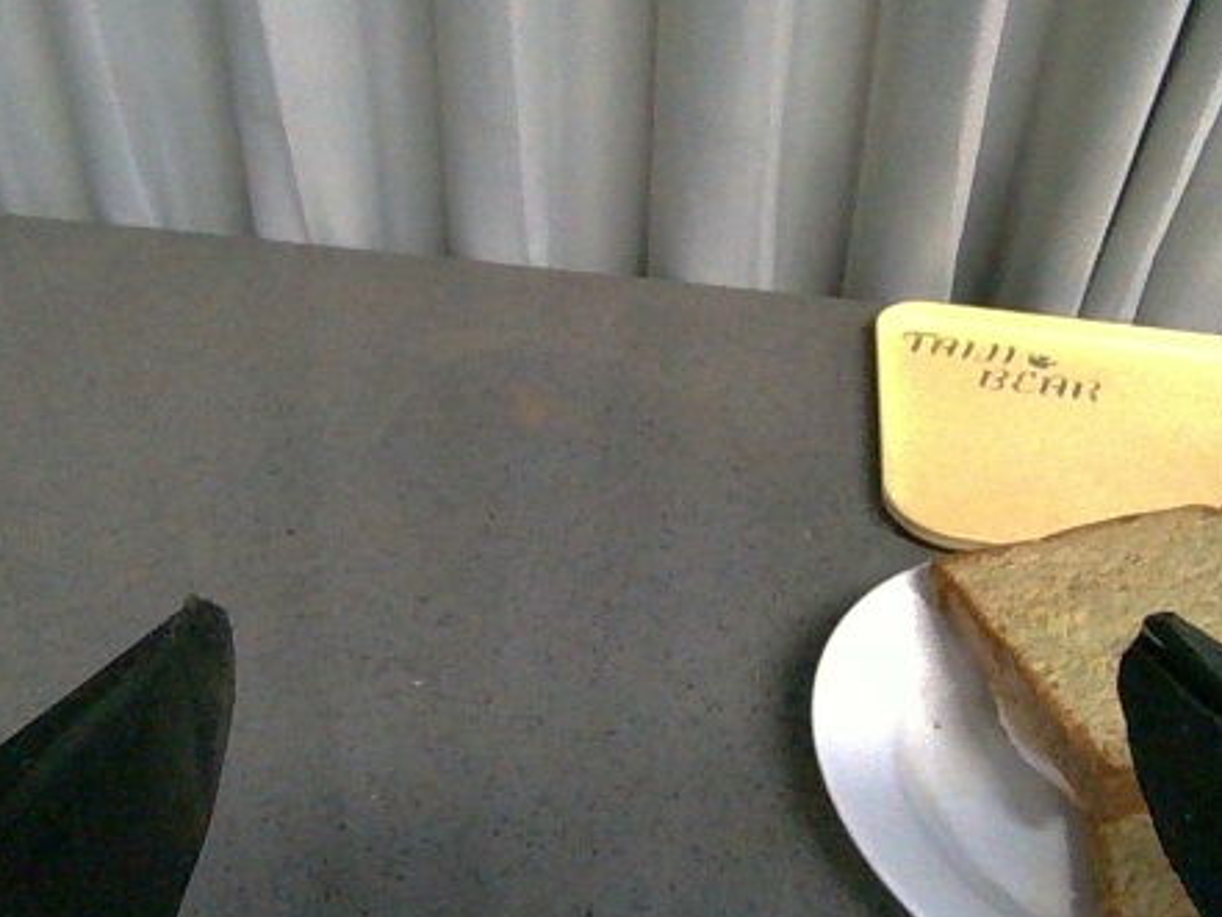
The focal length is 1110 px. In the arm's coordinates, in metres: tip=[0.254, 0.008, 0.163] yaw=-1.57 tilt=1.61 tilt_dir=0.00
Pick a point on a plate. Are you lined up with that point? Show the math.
Plate: pixel (907, 754)
Where the gripper would land if it went straight down: below the picture
Offset right in the picture ≈ 0.115 m
Offset up in the picture ≈ 0.199 m
Picture right, in the arm's axes = (cos(yaw), sin(yaw)) = (cos(-1.57), sin(-1.57)) = (0.001, -1.000)
Picture up, in the arm's axes = (-sin(yaw), cos(yaw)) = (1.000, 0.001)
Move = offset right × picture right + offset up × picture up = 0.115 × (0.001, -1.000) + 0.199 × (1.000, 0.001) = (0.199, -0.115) m
Goal = tip + move = (0.254, 0.008) + (0.199, -0.115) = (0.453, -0.107) m
Distance to move = √(0.199² + (-0.115)²) = 0.230 m
Lined up (within 0.02 m)? 0.230 ≥ 0.02, so no
